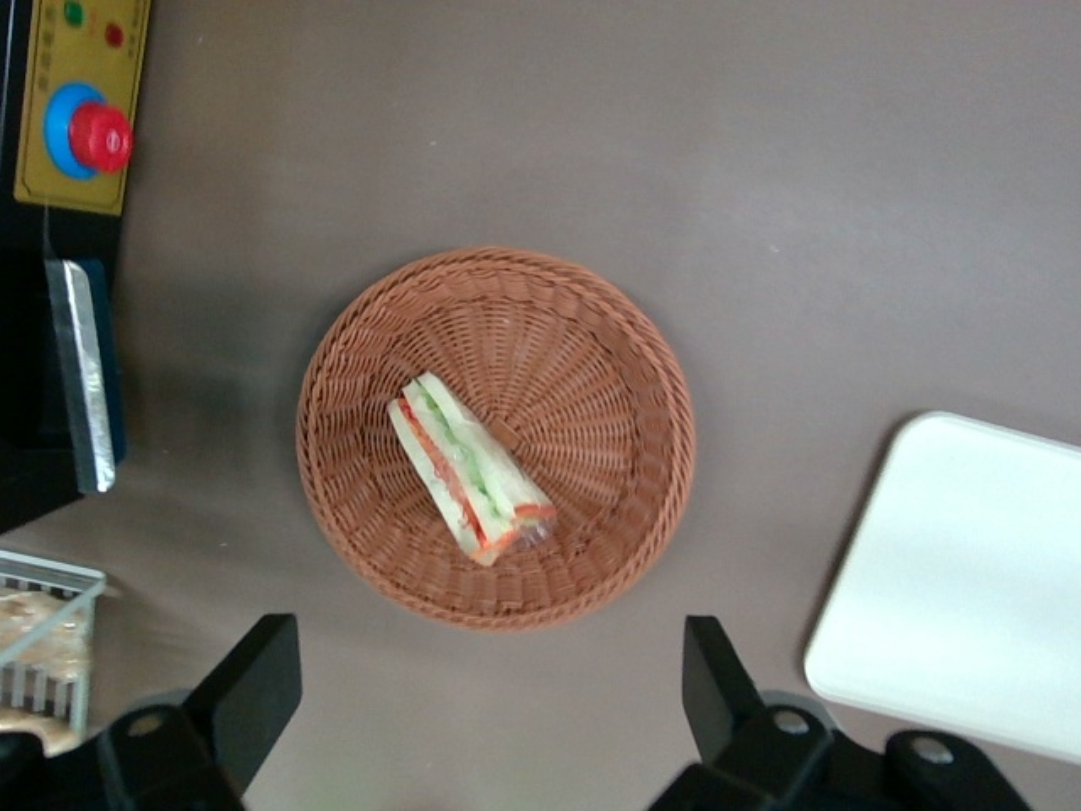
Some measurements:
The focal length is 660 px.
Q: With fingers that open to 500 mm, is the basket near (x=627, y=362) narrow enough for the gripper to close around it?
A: yep
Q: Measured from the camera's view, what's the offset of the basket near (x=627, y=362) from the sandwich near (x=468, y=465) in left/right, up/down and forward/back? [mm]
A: right 113 mm / up 73 mm / forward 46 mm
